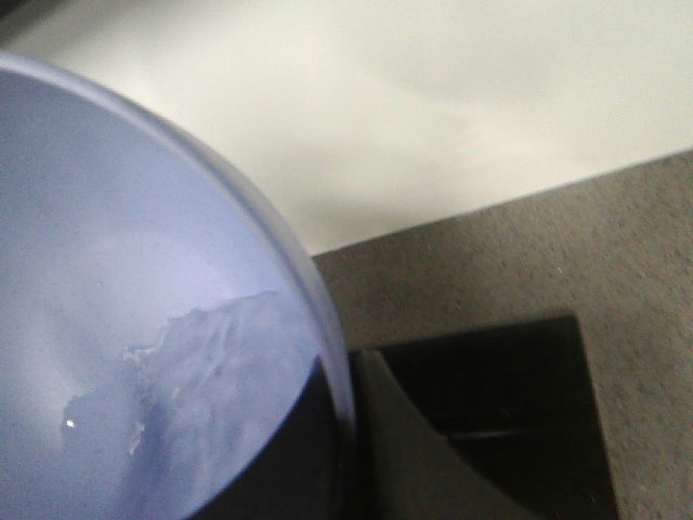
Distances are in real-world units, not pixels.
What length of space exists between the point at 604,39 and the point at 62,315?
1.062 feet

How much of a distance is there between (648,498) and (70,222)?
12.21 inches

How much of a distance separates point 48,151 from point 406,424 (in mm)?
116

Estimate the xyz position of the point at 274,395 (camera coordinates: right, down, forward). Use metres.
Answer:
(-0.022, 0.042, 0.152)

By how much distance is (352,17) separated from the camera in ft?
1.000

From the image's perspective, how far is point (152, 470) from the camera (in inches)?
6.69

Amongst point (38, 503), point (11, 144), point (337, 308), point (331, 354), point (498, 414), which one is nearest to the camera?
point (331, 354)

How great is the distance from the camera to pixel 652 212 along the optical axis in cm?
36.3

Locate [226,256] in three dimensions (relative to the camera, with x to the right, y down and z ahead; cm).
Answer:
(-3.6, 0.2, 15.3)

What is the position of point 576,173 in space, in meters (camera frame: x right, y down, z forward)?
(0.174, -0.058, 0.410)

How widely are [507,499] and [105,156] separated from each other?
0.395ft

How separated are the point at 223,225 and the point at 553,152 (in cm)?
32.2

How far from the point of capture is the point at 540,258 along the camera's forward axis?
389mm

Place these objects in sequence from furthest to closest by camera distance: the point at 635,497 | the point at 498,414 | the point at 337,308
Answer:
the point at 337,308
the point at 498,414
the point at 635,497

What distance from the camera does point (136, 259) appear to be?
0.167 metres

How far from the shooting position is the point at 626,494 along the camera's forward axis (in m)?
0.294

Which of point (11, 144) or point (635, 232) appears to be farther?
point (635, 232)

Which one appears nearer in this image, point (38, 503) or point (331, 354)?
point (331, 354)

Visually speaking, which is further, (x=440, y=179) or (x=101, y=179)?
(x=440, y=179)

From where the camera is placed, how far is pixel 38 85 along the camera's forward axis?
117 mm

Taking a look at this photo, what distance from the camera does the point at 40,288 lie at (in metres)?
0.172

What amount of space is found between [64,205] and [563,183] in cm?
36.2

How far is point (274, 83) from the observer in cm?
34.1
